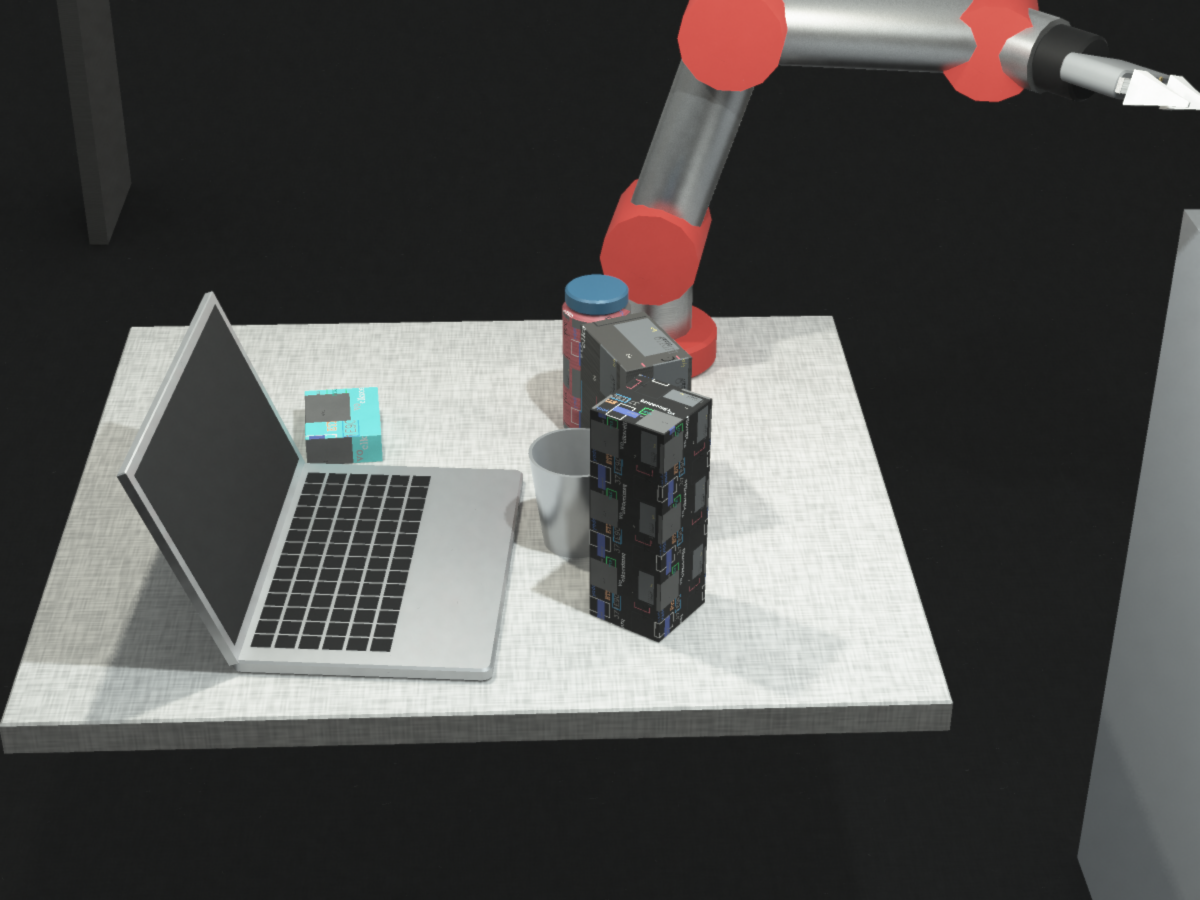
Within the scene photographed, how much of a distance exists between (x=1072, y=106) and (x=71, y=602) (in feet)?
11.661

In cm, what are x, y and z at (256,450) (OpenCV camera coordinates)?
(-29.6, 0.0, 176.0)

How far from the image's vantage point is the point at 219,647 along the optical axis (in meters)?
1.594

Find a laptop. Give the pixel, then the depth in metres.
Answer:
(315,533), 1.755 metres

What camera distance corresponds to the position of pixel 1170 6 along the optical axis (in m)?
5.374

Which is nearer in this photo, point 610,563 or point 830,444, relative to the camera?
point 610,563

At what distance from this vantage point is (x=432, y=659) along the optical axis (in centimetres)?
160.3

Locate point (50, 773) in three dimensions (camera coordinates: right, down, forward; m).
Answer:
(-0.723, 0.426, 2.691)

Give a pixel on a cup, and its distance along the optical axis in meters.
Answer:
(563, 489), 1.702 meters

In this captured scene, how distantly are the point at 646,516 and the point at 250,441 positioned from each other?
378mm

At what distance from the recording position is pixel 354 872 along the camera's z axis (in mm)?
2532

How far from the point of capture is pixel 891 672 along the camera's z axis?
161.2 cm

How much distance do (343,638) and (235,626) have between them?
3.36 inches

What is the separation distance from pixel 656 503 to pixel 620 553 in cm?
6.8

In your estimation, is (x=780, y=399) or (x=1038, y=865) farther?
(x=1038, y=865)

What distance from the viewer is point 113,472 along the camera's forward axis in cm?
186.4

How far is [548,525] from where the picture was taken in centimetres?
173.8

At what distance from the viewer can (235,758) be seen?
8.922 feet

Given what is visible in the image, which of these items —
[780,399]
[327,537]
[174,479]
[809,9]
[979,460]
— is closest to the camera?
[174,479]
